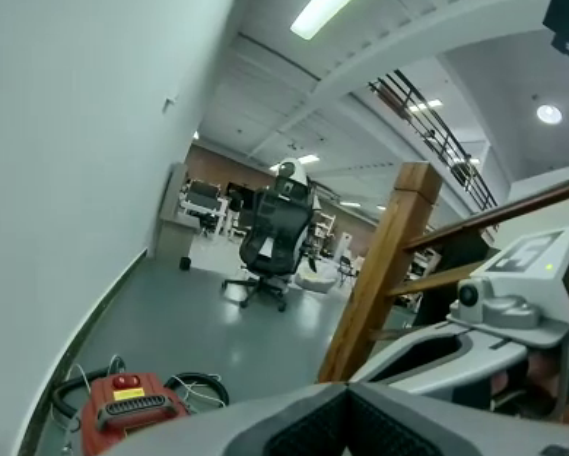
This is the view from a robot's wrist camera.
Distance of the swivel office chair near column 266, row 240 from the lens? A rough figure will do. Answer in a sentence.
I'd estimate 2.0 m.

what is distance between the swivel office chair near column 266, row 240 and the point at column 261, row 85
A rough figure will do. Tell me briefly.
approx 2.6 m

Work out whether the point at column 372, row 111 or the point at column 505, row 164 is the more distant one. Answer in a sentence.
It's the point at column 505, row 164.

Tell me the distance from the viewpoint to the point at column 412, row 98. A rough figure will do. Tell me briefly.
3.2 m or so.

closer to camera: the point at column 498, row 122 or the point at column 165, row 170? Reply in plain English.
The point at column 165, row 170, by the look of it.

